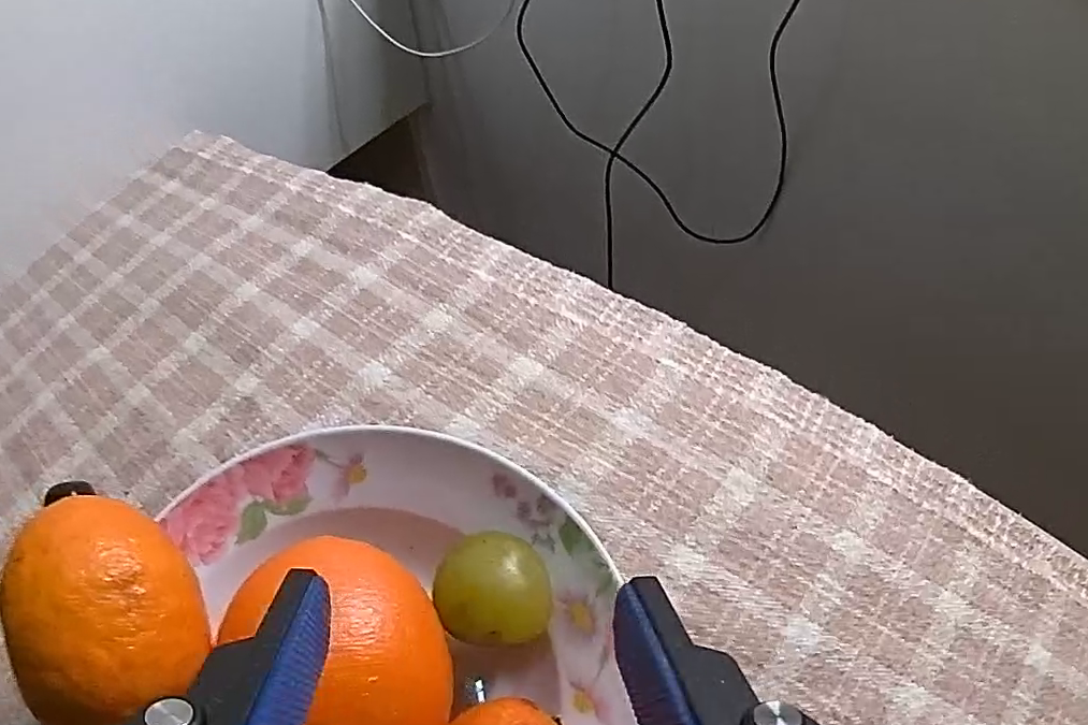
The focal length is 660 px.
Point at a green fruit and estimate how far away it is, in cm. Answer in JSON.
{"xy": [489, 588], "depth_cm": 17.5}
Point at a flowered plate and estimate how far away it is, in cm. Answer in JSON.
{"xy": [399, 491], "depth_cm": 21.8}
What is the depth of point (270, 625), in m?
0.10
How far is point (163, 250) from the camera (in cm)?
35.7
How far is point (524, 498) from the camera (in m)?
0.20
